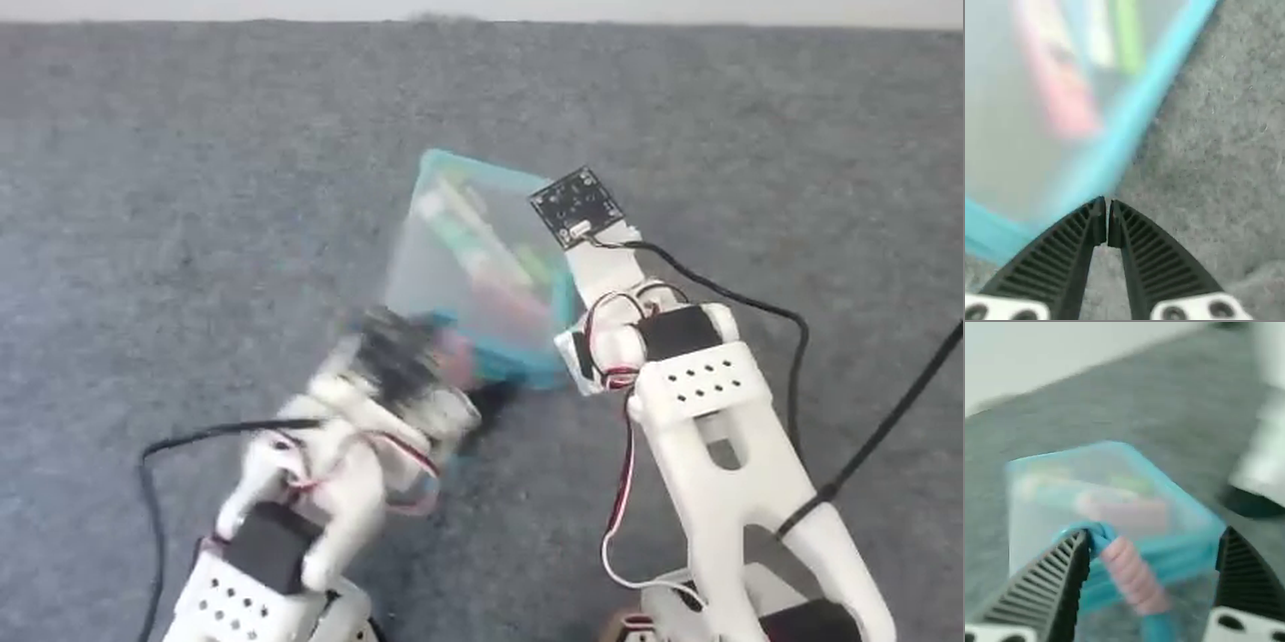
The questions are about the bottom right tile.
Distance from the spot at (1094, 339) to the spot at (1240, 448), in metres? 0.27
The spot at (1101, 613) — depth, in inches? 9
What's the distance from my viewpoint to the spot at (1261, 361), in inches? 17
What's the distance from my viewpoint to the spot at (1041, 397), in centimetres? 43
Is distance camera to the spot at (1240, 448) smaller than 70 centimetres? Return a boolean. True
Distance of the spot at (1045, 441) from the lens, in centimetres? 37
